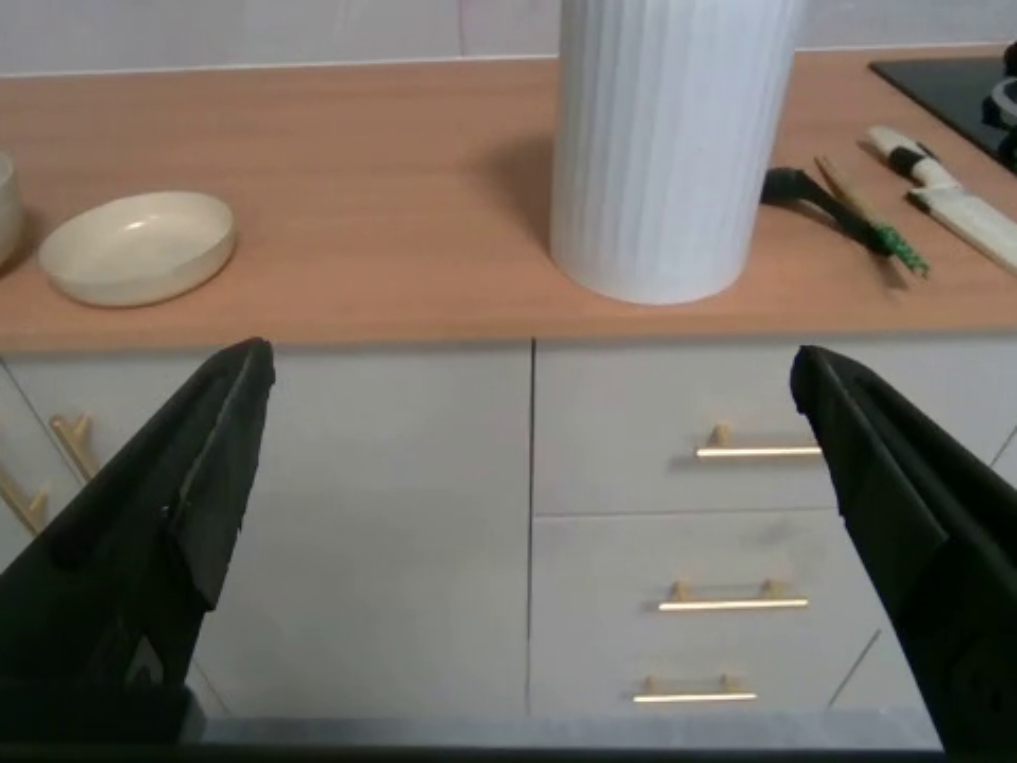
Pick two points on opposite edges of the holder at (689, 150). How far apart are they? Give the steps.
Real size: about 12.6 cm
Opposite edges: (556, 144), (769, 154)
Size in pixels = sqrt((769 - 556)^2 + (154 - 144)^2) = 213 px
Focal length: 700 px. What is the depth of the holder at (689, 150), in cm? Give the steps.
Depth = focal length * real size / size in pixels = 700 * 12.6 / 213 = 41.4 cm
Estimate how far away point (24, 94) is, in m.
0.742
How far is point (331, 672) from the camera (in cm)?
86.1
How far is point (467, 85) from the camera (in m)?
0.755
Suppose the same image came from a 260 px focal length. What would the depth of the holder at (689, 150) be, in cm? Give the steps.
Depth = focal length * real size / size in pixels = 260 * 12.6 / 213 = 15.4 cm
